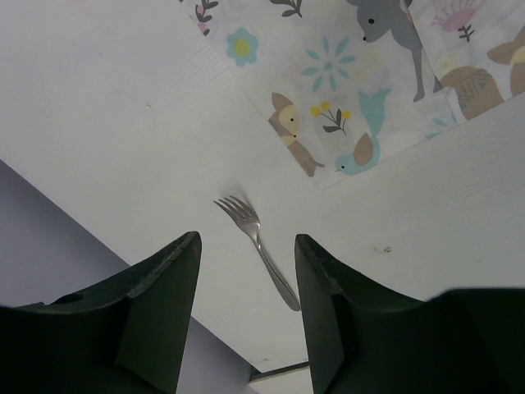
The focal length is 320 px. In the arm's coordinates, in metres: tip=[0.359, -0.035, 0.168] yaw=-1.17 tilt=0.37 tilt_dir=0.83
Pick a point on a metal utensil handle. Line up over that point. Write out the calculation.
Metal utensil handle: at (283, 287)
Spot straight below the gripper: (281, 133)
Gap right in the image ≈ 0.009 m
Gap up in the image ≈ -0.193 m
Image right, in the arm's axes = (cos(yaw), sin(yaw)) = (cos(-1.17), sin(-1.17)) = (0.390, -0.921)
Image up, in the arm's axes = (-sin(yaw), cos(yaw)) = (0.921, 0.390)
Move = gap right × image right + gap up × image up = 0.009 × (0.390, -0.921) + (-0.193) × (0.921, 0.390) = (-0.174, -0.084) m
Goal = tip + move = (0.359, -0.035) + (-0.174, -0.084) = (0.185, -0.119) m
Length of the move = √((-0.174)² + (-0.084)²) = 0.193 m
Already lined up (within 0.02 m)? 0.193 ≥ 0.02, so no
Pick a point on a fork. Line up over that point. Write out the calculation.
Fork: at (238, 209)
Spot straight below the gripper: (281, 133)
Gap right in the image ≈ -0.042 m
Gap up in the image ≈ -0.086 m
Image right, in the arm's axes = (cos(yaw), sin(yaw)) = (cos(-1.17), sin(-1.17)) = (0.390, -0.921)
Image up, in the arm's axes = (-sin(yaw), cos(yaw)) = (0.921, 0.390)
Move = gap right × image right + gap up × image up = -0.042 × (0.390, -0.921) + (-0.086) × (0.921, 0.390) = (-0.096, 0.005) m
Goal = tip + move = (0.359, -0.035) + (-0.096, 0.005) = (0.263, -0.030) m
Length of the move = √((-0.096)² + 0.005²) = 0.096 m
Already lined up (within 0.02 m)? 0.096 ≥ 0.02, so no
